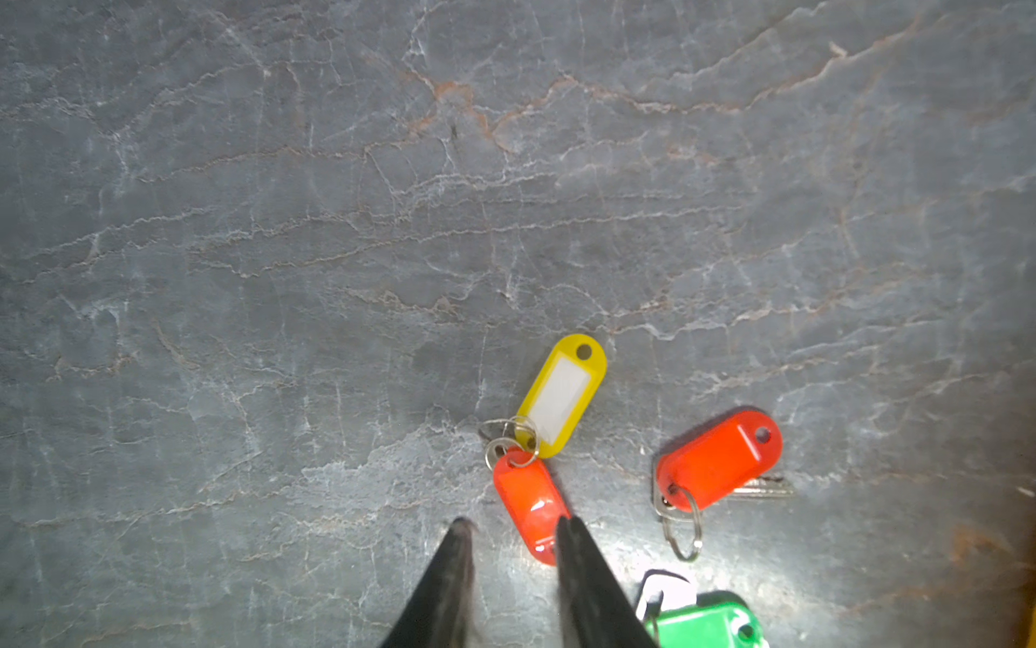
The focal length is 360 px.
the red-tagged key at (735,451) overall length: 1.9 inches
